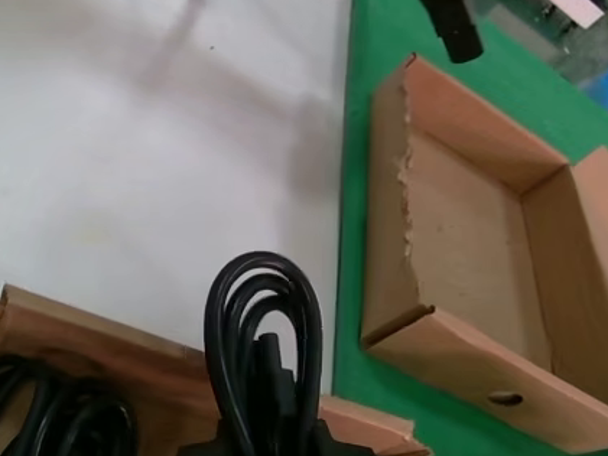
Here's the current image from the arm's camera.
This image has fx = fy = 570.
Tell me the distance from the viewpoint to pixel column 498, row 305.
16.5 in
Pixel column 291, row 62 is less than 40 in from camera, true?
yep
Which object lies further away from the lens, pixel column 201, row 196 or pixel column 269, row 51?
pixel column 269, row 51
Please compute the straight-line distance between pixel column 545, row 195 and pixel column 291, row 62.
9.9 in
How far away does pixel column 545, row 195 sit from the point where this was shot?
20.2 in
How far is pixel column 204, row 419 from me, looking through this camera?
9.8 in
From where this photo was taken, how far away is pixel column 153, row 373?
8.6 in
